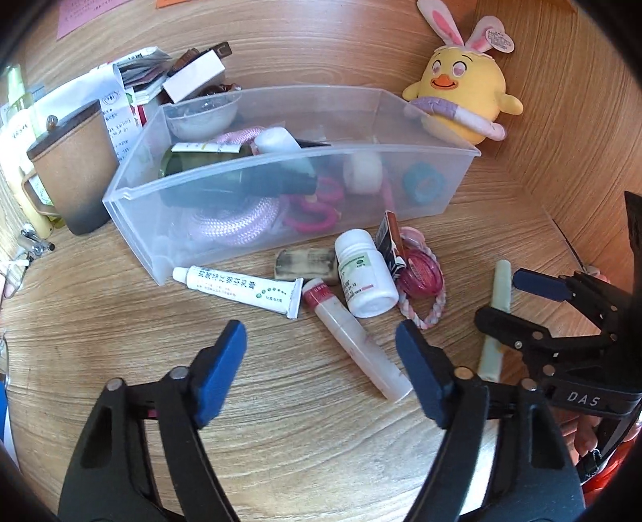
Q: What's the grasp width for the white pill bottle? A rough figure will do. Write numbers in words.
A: Three centimetres
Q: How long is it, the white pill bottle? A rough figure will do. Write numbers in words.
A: Five centimetres
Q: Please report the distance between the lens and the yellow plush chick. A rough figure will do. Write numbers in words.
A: Twenty-three centimetres
